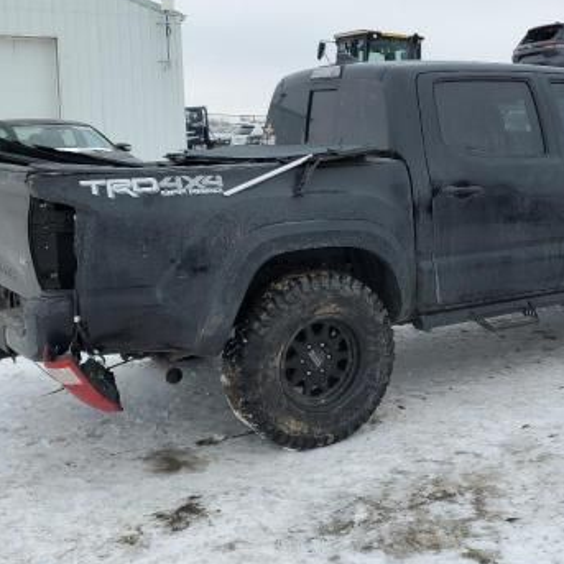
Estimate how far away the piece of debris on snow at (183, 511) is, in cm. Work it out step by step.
Edges: (156, 520), (201, 498)
Real size ≈ 20.7 cm
Size in the image = √((201 − 156)² + (520 − 498)²) = 50 px
Focal length ≈ 820 px
Depth = focal length × real size / size in the image = 820 × 20.7 / 50 = 339.5 cm
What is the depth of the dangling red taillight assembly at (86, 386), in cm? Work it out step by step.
Edges: (53, 358), (122, 410)
Real size ≈ 35.9 cm
Size in the image = √((122 − 53)² + (410 − 358)²) = 86 px
Depth = focal length × real size / size in the image = 820 × 35.9 / 86 = 342.3 cm
